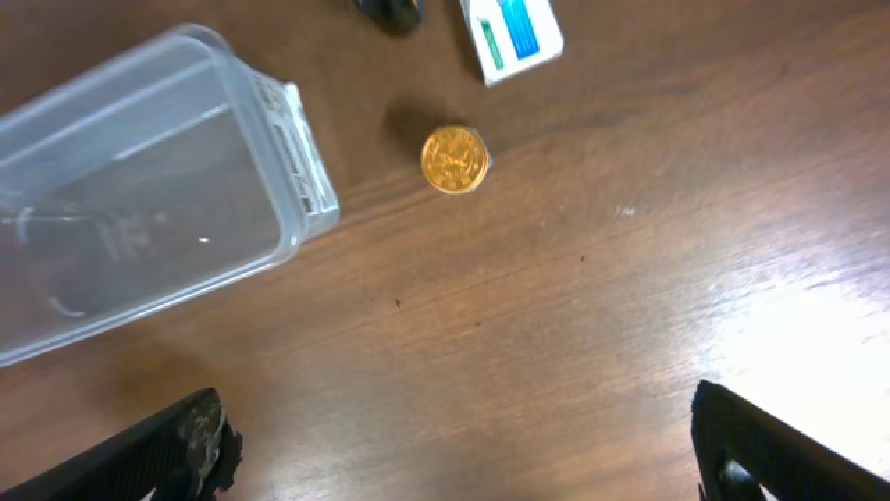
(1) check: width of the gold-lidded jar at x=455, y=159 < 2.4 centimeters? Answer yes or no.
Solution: no
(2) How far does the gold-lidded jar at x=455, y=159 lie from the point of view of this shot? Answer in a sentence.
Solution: Seen from the camera, the gold-lidded jar at x=455, y=159 lies at a depth of 26.7 centimeters.
